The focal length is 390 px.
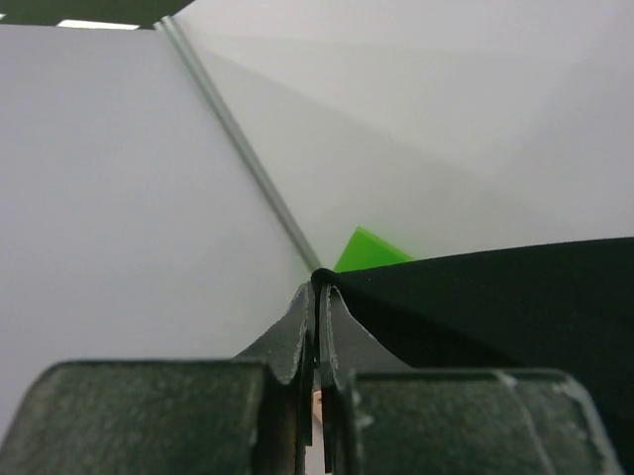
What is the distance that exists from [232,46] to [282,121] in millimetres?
168

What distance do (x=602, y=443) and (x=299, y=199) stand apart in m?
0.85

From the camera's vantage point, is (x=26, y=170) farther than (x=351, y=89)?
No

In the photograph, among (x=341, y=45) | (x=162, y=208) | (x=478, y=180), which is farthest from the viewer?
(x=478, y=180)

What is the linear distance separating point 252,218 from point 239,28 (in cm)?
36.1

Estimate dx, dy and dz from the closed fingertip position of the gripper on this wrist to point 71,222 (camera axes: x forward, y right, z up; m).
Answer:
(0.336, -0.315, 0.040)

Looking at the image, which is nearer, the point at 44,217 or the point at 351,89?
the point at 44,217

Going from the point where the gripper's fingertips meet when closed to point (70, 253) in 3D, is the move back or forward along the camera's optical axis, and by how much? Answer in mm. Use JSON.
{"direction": "forward", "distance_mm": 326}

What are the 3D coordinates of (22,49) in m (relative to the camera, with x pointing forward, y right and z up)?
(0.501, -0.391, 0.247)

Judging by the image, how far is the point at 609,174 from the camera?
0.77 metres

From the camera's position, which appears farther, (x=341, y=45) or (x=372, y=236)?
(x=372, y=236)

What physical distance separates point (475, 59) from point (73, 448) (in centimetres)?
81.4

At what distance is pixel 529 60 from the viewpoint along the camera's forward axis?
69.4 cm

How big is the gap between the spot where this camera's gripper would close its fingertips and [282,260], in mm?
693

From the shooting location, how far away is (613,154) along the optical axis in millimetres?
751

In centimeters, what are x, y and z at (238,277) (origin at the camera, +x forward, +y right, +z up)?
(69.1, -15.0, -6.8)

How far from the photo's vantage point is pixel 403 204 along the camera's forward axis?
851mm

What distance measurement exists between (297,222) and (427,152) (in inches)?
12.73

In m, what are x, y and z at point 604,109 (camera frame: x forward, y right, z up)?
(0.715, 0.526, 0.242)

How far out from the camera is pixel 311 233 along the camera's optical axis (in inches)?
35.83

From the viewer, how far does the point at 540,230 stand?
2.761ft

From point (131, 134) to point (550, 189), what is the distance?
2.608 feet

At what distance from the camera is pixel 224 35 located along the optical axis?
28.83 inches

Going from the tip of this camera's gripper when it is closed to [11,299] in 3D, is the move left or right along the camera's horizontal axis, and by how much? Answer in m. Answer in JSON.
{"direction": "left", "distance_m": 0.344}

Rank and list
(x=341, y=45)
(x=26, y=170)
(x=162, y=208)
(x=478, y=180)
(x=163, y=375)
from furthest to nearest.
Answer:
(x=478, y=180)
(x=341, y=45)
(x=162, y=208)
(x=26, y=170)
(x=163, y=375)

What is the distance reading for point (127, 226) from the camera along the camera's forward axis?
1.769 feet

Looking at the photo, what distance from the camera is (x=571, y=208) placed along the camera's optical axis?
2.660 ft
